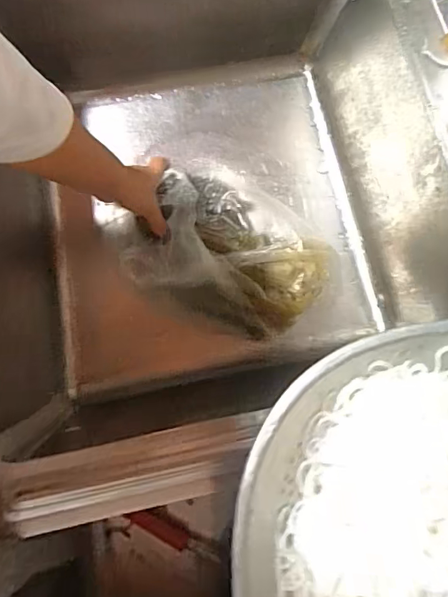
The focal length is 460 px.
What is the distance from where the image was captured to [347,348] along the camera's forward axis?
0.357 m

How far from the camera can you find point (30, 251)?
0.614 m

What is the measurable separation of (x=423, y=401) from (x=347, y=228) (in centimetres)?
33.5

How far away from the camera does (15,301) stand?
0.616 m

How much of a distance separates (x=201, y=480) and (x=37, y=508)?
127mm

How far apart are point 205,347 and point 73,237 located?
16.44 inches

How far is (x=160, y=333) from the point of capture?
2.099ft

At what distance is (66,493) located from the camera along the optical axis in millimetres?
404

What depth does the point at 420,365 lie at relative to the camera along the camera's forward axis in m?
0.384

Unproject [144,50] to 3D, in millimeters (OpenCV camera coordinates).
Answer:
(-110, -344, 554)

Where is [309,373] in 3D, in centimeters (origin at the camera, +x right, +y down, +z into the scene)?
(5.7, 4.2, 35.2)

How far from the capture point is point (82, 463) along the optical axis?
1.330ft

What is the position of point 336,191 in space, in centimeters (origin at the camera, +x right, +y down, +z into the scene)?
(16.1, -16.9, 66.5)

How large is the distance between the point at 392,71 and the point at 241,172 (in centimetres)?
24.9

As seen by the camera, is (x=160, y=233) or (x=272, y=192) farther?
(x=272, y=192)

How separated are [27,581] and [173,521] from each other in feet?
0.741

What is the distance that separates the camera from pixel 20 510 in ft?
1.306

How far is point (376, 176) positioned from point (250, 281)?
216 mm

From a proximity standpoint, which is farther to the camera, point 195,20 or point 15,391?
point 15,391

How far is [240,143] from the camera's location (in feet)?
2.177
